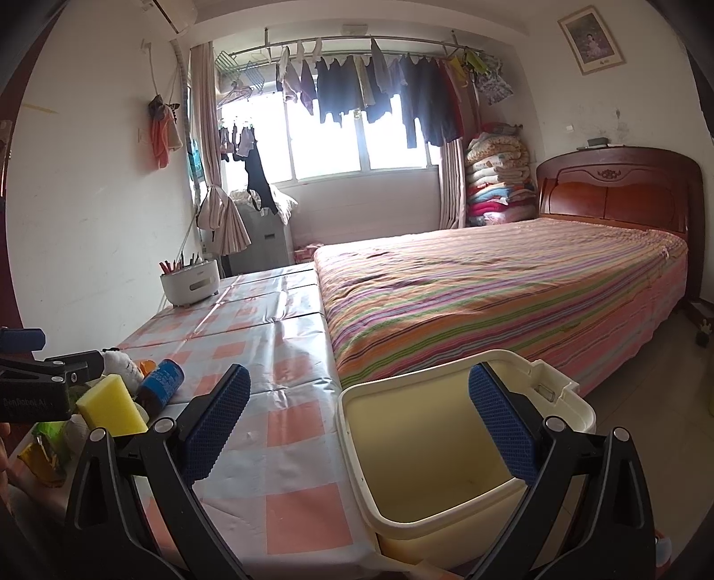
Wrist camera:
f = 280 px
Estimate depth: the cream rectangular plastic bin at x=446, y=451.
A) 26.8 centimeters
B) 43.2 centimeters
A

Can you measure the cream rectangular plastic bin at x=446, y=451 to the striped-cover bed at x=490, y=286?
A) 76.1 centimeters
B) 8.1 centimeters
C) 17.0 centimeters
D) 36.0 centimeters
D

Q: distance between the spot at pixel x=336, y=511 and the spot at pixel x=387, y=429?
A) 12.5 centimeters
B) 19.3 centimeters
A

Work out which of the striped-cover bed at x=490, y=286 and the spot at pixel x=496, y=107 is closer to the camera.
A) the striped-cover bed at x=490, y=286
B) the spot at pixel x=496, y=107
A

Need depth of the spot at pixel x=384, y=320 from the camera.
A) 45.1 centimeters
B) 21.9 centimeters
A

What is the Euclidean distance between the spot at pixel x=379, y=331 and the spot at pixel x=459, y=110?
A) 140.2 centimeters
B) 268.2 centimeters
B

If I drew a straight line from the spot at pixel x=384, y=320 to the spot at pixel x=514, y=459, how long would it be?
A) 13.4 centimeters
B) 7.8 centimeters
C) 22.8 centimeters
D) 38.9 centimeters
D

